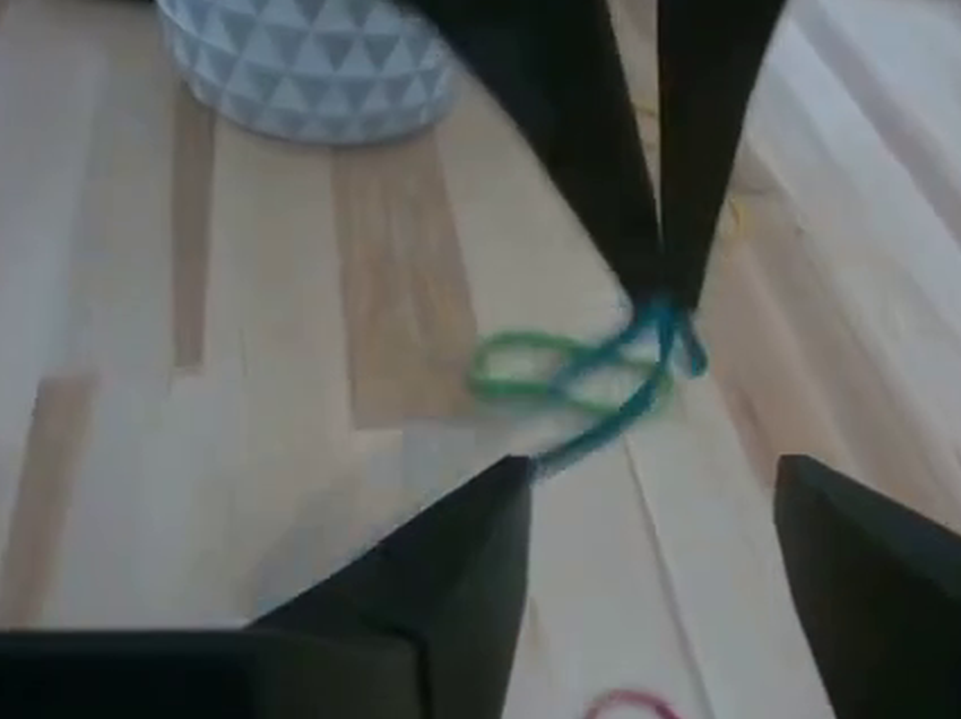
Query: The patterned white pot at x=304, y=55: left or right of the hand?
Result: Left
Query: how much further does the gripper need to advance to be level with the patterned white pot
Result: 19.6 cm
